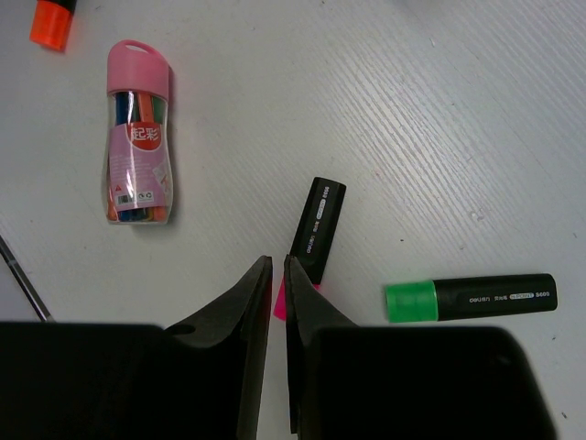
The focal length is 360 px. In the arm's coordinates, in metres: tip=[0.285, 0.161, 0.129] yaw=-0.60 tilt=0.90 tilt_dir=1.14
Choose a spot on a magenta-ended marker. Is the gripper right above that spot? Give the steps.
Magenta-ended marker: at (316, 229)
Going straight down, the gripper lands at: (314, 248)
Gap right in the image ~ 0.001 m
Gap up in the image ~ 0.014 m
Image right, in the arm's axes = (cos(yaw), sin(yaw)) = (cos(-0.60), sin(-0.60)) = (0.825, -0.565)
Image up, in the arm's axes = (-sin(yaw), cos(yaw)) = (0.565, 0.825)
Move = gap right * image right + gap up * image up = 0.001 * (0.825, -0.565) + 0.014 * (0.565, 0.825) = (0.009, 0.011) m
Target = tip + move = (0.285, 0.161) + (0.009, 0.011) = (0.294, 0.172) m
Distance to move = sqrt(0.009**2 + 0.011**2) = 0.014 m
Lined up (within 0.02 m)? 0.014 < 0.02, so yes
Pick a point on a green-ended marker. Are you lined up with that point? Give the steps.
Green-ended marker: at (438, 300)
Going straight down, the gripper lands at: (314, 248)
Gap right in the image ~ 0.082 m
Gap up in the image ~ -0.031 m
Image right, in the arm's axes = (cos(yaw), sin(yaw)) = (cos(-0.60), sin(-0.60)) = (0.825, -0.565)
Image up, in the arm's axes = (-sin(yaw), cos(yaw)) = (0.565, 0.825)
Move = gap right * image right + gap up * image up = 0.082 * (0.825, -0.565) + (-0.031) * (0.565, 0.825) = (0.050, -0.072) m
Target = tip + move = (0.285, 0.161) + (0.050, -0.072) = (0.335, 0.089) m
Distance to move = sqrt(0.050**2 + (-0.072)**2) = 0.088 m
Lined up (within 0.02 m)? 0.088 >= 0.02, so no
